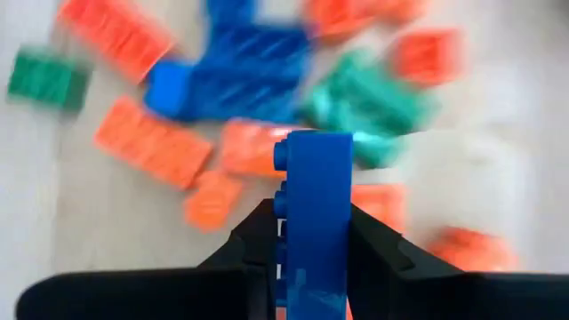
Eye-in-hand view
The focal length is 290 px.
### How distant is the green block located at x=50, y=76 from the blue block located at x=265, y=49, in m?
0.13 m

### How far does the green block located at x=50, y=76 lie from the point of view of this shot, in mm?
176 mm

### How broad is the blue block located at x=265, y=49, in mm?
31 mm

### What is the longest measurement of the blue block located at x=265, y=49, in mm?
61 mm

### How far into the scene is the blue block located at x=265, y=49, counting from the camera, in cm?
18 cm

